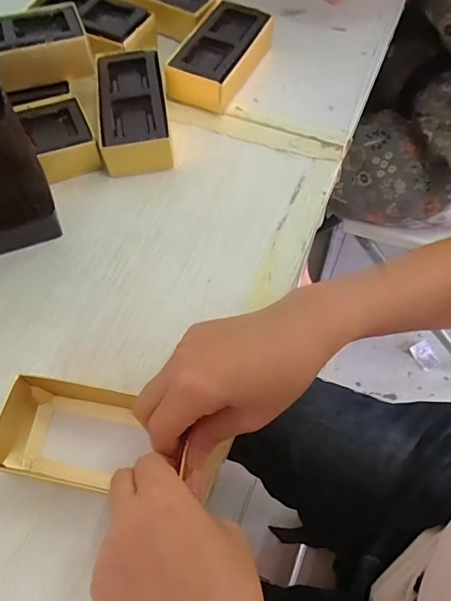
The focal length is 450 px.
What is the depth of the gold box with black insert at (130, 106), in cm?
38.8
